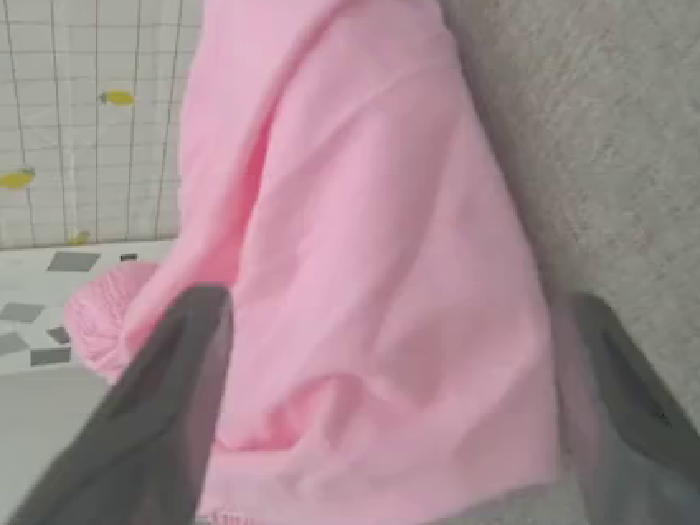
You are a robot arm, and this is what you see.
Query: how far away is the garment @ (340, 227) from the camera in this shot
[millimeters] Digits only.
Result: 147
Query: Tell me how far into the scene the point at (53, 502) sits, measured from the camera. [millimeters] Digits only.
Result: 74
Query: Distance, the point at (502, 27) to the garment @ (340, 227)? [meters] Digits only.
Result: 0.057
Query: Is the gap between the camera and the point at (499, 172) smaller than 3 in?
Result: no
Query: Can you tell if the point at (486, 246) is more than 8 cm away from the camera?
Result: yes
